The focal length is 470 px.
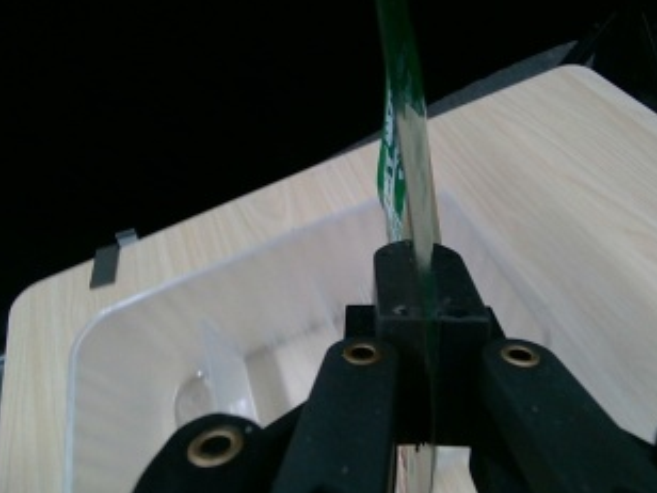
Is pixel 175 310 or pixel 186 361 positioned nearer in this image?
pixel 175 310

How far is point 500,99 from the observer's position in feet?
1.51

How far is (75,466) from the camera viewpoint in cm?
23.2

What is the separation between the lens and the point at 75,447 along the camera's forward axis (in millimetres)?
236

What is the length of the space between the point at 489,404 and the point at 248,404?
28.0cm

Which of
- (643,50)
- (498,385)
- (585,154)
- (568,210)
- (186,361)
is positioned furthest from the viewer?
(643,50)

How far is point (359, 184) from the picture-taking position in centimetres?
42.6

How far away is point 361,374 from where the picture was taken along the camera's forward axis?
0.219 feet

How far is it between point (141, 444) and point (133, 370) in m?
0.04

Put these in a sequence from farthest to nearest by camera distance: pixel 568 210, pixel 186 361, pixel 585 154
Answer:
pixel 585 154 > pixel 568 210 > pixel 186 361

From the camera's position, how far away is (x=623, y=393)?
272 millimetres

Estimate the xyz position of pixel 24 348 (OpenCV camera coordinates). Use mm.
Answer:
(-245, 83, 395)

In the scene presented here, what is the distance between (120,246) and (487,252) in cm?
34.0

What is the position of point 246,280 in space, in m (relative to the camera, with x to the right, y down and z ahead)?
(-0.051, 0.021, 0.297)

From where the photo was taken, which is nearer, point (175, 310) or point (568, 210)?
point (175, 310)

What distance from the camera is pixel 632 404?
267mm

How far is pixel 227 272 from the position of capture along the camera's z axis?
0.29 m

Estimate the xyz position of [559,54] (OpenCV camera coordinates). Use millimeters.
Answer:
(617, -513, 1180)

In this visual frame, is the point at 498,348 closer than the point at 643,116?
Yes

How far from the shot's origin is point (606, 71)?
1262 mm

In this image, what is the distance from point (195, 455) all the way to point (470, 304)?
0.156 ft

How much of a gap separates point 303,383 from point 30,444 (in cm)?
19.7

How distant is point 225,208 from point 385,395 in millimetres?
401
